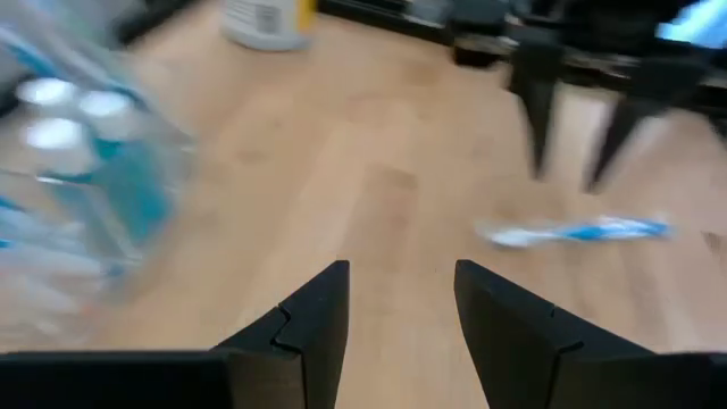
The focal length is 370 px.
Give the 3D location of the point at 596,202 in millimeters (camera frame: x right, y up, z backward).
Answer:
(226, 5, -358)

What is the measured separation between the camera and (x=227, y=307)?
23.8 centimetres

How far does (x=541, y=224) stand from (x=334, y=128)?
21.4cm

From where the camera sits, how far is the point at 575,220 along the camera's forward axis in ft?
1.106

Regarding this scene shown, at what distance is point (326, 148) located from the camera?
0.349 m

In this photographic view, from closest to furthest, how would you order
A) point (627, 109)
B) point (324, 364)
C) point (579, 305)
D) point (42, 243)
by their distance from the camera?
1. point (324, 364)
2. point (42, 243)
3. point (627, 109)
4. point (579, 305)

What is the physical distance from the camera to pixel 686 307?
29.3 cm

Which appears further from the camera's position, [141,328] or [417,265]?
[417,265]

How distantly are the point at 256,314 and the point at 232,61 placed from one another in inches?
12.10

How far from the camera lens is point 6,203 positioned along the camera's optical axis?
0.591 feet

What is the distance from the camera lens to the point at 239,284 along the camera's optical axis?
250mm

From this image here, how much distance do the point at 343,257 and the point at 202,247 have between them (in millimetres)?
102

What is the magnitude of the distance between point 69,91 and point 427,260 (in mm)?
252

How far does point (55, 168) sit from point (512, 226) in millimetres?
319

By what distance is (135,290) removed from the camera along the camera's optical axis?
236 mm

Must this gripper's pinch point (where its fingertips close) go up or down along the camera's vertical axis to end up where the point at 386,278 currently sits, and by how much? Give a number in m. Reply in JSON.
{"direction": "down", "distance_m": 0.033}

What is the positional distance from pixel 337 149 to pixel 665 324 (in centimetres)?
30.3

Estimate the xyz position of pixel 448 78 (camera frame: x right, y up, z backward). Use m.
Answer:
(0.104, 0.164, -0.466)

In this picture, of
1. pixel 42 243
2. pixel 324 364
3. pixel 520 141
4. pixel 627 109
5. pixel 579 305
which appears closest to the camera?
pixel 324 364

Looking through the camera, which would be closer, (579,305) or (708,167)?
(579,305)

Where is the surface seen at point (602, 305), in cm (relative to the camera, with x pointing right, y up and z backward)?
(18.3, -7.5, -28.2)

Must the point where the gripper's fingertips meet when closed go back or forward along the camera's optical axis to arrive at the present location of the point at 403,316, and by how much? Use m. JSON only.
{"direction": "forward", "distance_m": 0.143}

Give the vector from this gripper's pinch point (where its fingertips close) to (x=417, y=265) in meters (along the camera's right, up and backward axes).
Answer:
(0.029, -0.024, -0.171)

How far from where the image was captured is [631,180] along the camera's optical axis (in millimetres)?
390

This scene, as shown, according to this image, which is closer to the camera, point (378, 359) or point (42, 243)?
point (42, 243)

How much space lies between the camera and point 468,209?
1.068ft

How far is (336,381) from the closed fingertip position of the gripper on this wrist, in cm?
3.5
